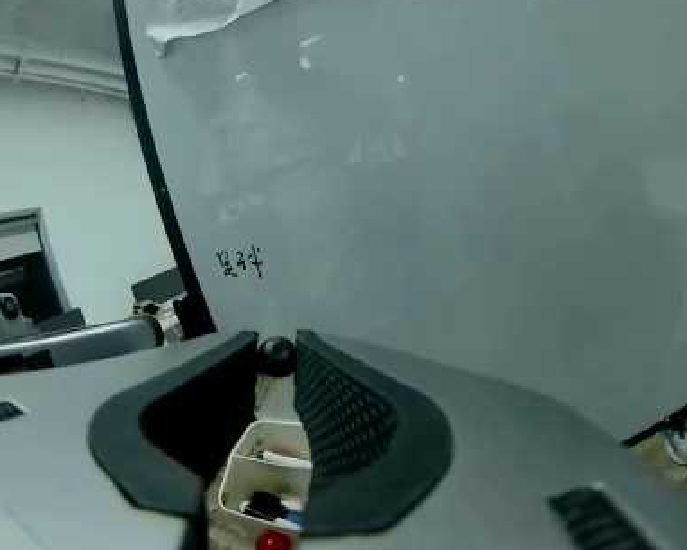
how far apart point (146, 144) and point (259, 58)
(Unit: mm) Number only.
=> 155
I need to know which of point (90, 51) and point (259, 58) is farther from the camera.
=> point (90, 51)
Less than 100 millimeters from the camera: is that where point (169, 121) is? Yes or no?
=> no
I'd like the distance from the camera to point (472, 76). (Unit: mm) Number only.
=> 154
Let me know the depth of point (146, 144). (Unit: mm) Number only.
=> 211
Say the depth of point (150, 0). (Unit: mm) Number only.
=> 145
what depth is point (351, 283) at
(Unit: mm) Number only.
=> 227
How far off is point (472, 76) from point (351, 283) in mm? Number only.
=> 179
